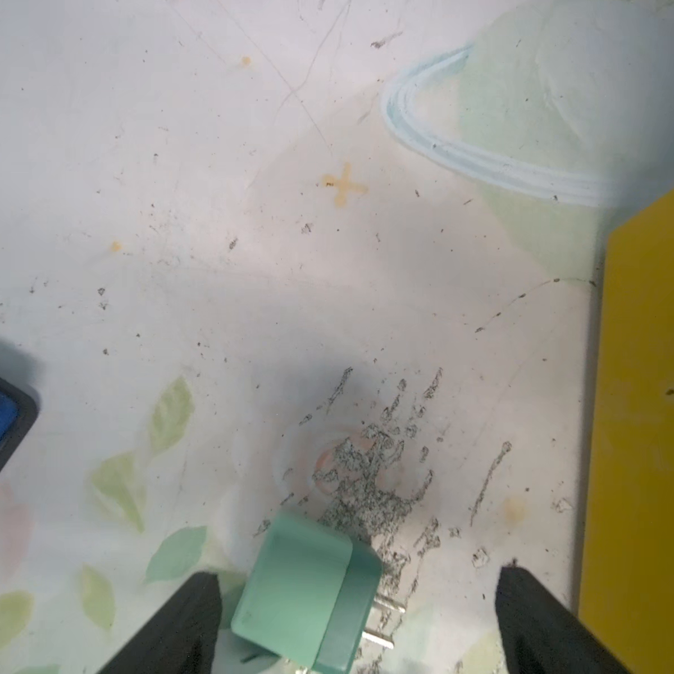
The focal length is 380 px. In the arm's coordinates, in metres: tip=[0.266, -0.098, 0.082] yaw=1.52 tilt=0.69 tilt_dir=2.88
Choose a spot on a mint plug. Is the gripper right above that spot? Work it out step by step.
Mint plug: pixel (303, 588)
Spot straight below the gripper: (330, 517)
Error right in the image ≈ -0.011 m
Error up in the image ≈ -0.019 m
Image right, in the arm's axes = (cos(yaw), sin(yaw)) = (cos(1.52), sin(1.52)) = (0.051, 0.999)
Image up, in the arm's axes = (-sin(yaw), cos(yaw)) = (-0.999, 0.051)
Move = error right × image right + error up × image up = -0.011 × (0.051, 0.999) + (-0.019) × (-0.999, 0.051) = (0.018, -0.012) m
New position = tip + move = (0.266, -0.098) + (0.018, -0.012) = (0.284, -0.110) m
Length of the move = √(0.018² + (-0.012)²) = 0.022 m
Lined up (within 0.02 m)? 0.022 ≥ 0.02, so no
